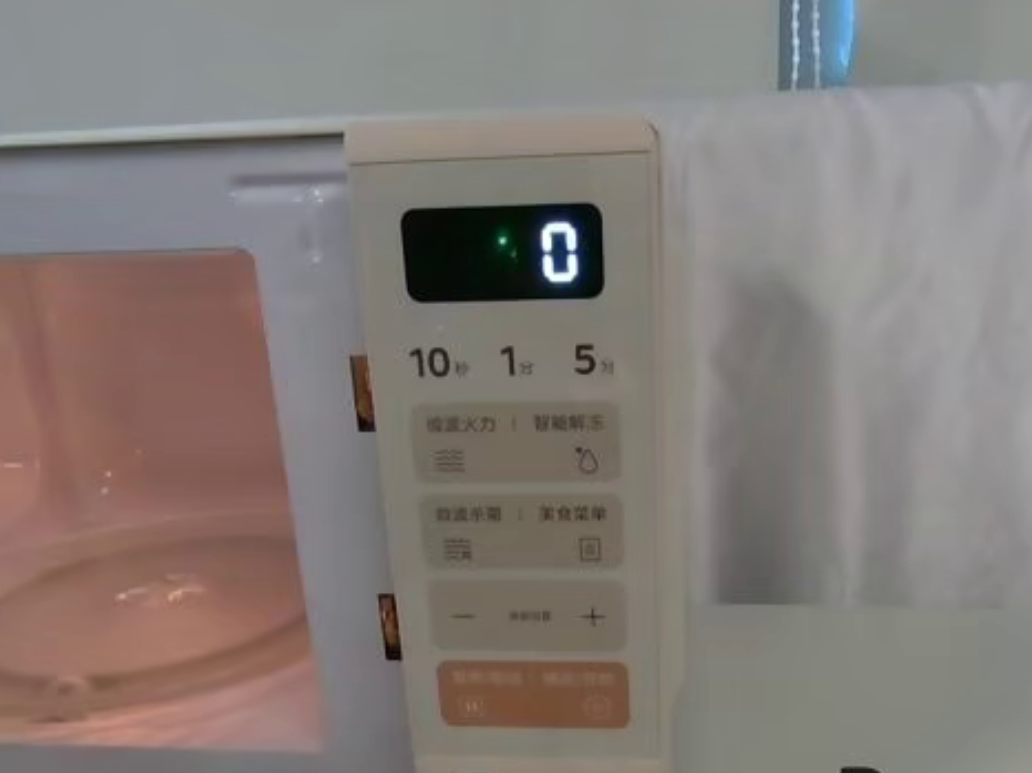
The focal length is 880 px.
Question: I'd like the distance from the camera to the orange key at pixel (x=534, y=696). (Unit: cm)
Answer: 26.9

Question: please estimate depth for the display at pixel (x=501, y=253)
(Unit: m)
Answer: 0.229

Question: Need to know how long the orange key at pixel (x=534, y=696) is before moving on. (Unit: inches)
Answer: 2.3

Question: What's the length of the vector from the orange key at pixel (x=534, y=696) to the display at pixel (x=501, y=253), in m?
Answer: 0.131

